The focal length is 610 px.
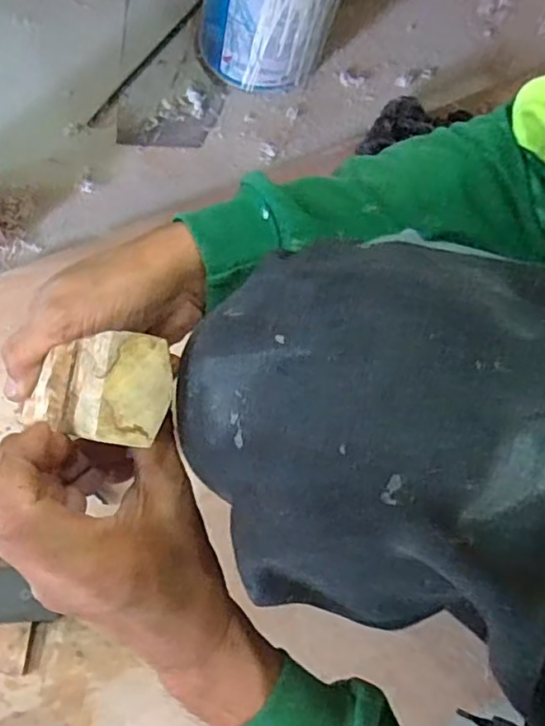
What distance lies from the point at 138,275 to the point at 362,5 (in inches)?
30.46

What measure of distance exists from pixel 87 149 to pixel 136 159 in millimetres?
68

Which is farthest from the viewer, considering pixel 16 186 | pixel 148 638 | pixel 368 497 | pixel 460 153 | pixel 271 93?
pixel 271 93

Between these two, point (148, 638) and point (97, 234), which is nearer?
point (148, 638)

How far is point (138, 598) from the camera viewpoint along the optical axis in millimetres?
251

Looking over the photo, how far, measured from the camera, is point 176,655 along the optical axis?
0.932ft

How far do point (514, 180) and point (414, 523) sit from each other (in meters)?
0.231

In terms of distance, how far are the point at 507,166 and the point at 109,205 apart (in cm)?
49.3

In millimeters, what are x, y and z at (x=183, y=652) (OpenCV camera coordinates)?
(-45, 138, 285)

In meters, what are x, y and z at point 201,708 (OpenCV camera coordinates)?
(-0.038, 0.172, 0.298)

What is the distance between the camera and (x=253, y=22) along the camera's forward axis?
2.352 ft

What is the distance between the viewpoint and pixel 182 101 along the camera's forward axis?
30.75 inches

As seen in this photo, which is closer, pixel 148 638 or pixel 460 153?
pixel 148 638

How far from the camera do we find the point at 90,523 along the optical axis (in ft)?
0.778

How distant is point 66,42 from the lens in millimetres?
781

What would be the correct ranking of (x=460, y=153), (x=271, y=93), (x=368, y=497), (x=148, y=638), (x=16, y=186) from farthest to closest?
(x=271, y=93) → (x=16, y=186) → (x=460, y=153) → (x=148, y=638) → (x=368, y=497)

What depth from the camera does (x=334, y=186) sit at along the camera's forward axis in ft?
1.194

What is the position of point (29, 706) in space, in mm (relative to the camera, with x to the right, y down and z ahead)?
(-232, 324, 535)

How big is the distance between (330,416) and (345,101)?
0.724 metres

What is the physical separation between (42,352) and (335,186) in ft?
0.630

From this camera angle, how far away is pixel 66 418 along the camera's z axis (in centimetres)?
27.5

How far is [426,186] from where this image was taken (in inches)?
14.53

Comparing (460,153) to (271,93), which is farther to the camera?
(271,93)
